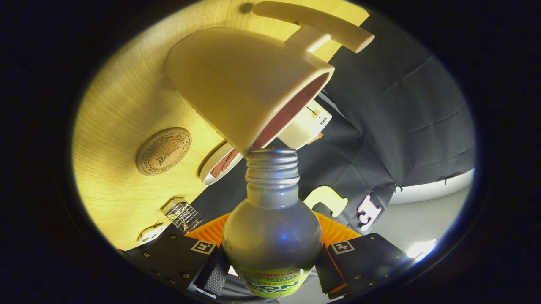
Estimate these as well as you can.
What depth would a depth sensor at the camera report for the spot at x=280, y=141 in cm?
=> The camera sees the spot at x=280, y=141 at a depth of 73.3 cm.
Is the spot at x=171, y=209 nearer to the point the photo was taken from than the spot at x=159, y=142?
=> No
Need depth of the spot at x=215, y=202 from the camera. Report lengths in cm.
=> The spot at x=215, y=202 sits 60.2 cm from the camera.
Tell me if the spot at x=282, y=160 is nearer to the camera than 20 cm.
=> Yes
